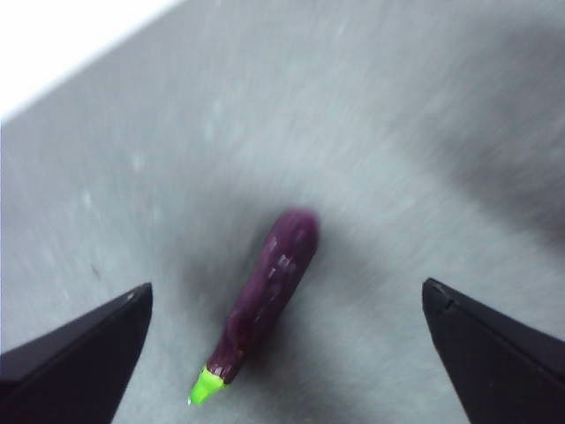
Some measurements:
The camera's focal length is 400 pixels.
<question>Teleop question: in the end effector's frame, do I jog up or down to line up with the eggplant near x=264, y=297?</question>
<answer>Down</answer>
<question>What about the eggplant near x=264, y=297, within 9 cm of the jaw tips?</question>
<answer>No</answer>
